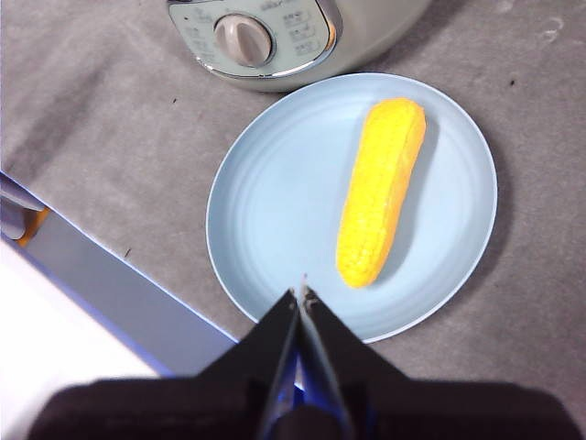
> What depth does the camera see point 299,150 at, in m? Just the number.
0.331
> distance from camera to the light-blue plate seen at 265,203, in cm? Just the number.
32.3
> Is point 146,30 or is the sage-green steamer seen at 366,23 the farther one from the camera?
point 146,30
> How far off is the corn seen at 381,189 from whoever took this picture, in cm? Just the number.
25.5
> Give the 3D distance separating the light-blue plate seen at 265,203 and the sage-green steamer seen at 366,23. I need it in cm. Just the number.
14.8
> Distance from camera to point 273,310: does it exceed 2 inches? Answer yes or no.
Yes.
